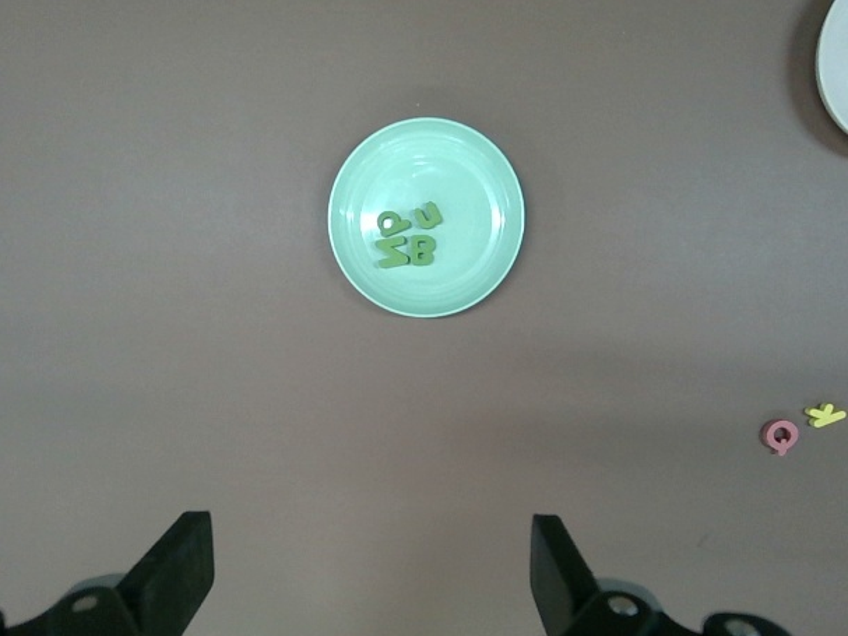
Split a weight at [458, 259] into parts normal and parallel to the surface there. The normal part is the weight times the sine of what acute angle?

88°

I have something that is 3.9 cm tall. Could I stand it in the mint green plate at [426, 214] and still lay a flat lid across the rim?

no

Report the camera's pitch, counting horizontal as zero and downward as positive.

85°

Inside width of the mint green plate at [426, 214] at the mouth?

18.8 cm

